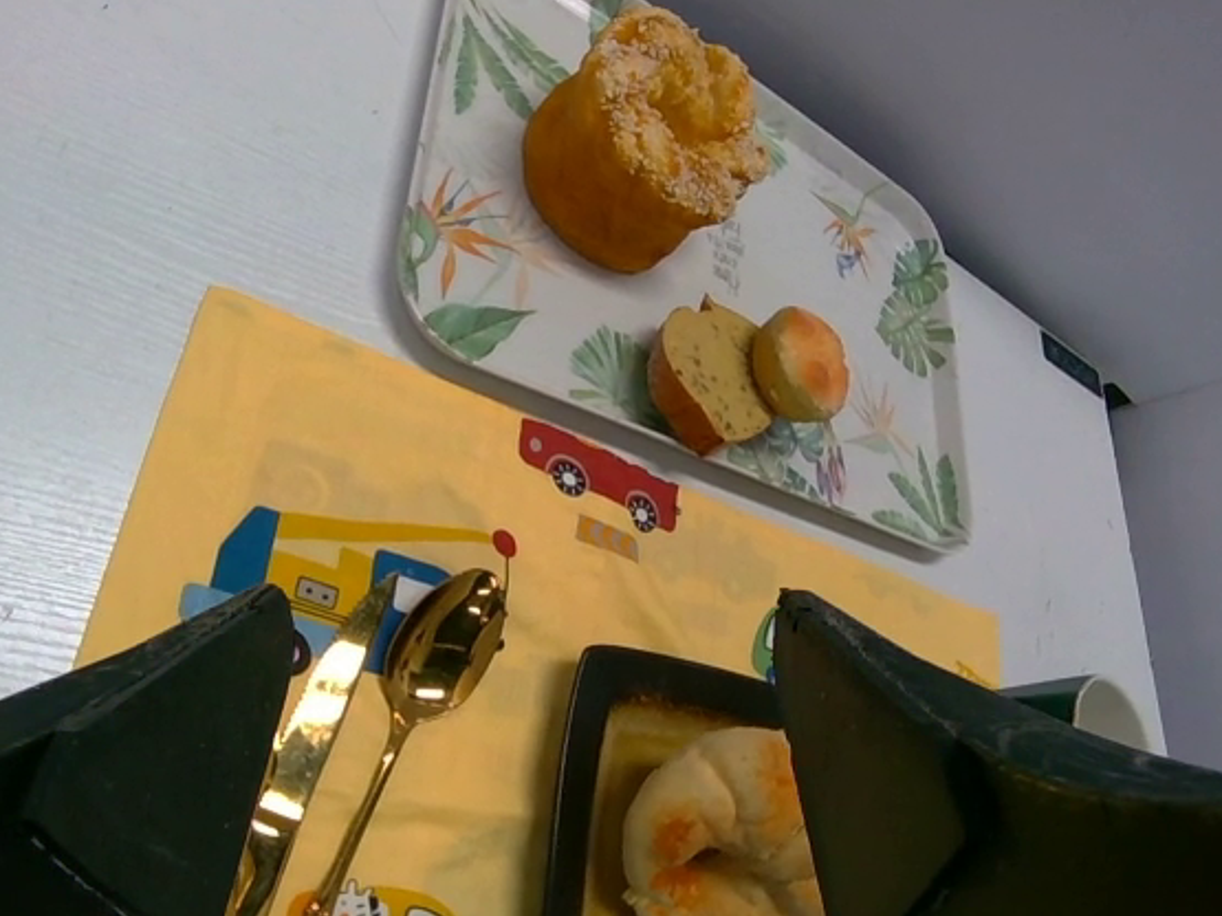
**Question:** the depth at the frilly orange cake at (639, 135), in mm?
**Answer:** 407 mm

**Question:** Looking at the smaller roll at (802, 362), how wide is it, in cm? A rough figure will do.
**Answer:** 5 cm

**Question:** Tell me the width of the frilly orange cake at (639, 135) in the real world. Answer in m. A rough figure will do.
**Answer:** 0.13 m

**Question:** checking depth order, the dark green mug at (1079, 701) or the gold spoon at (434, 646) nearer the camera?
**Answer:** the gold spoon

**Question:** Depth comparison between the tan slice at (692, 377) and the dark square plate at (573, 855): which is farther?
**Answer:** the tan slice

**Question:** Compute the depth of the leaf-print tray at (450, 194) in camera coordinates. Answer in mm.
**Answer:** 435 mm

